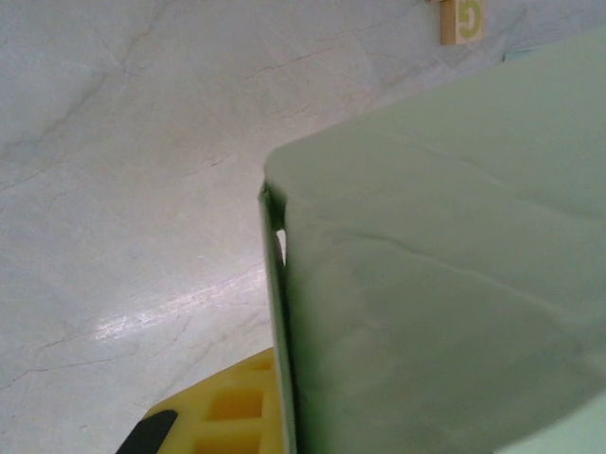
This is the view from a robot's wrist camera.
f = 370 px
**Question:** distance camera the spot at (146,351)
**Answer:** around 25.8 cm

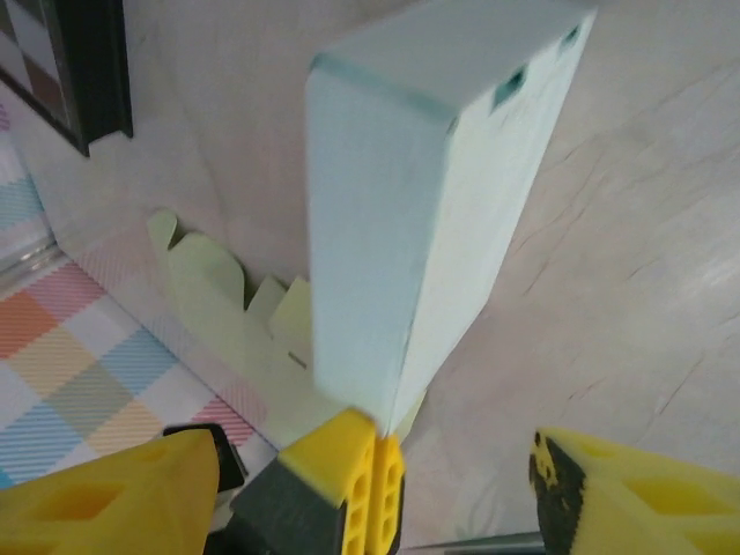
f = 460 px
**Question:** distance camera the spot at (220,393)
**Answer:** around 68.8 cm

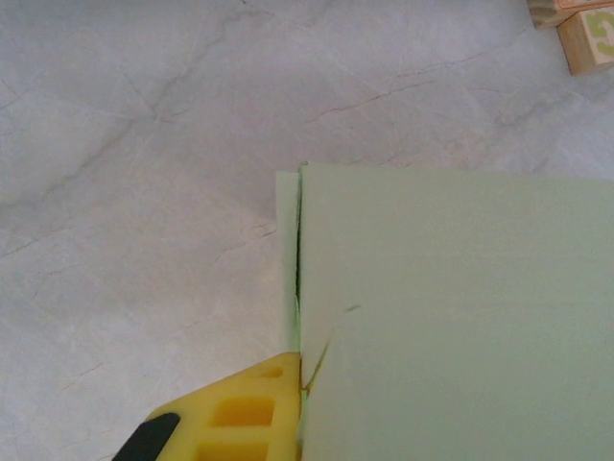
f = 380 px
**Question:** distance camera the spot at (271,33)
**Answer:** around 17.9 cm

